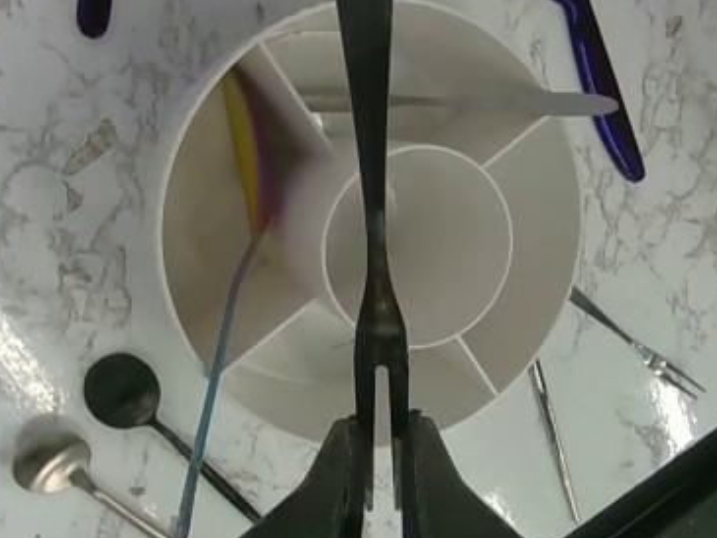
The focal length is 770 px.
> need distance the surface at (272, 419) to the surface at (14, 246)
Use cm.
roughly 13.1 cm
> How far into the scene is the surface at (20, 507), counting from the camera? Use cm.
roughly 32.3 cm
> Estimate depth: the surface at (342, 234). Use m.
roughly 0.226 m
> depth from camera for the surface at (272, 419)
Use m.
roughly 0.254 m
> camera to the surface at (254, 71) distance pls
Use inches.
roughly 9.6 in
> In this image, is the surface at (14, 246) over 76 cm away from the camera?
no
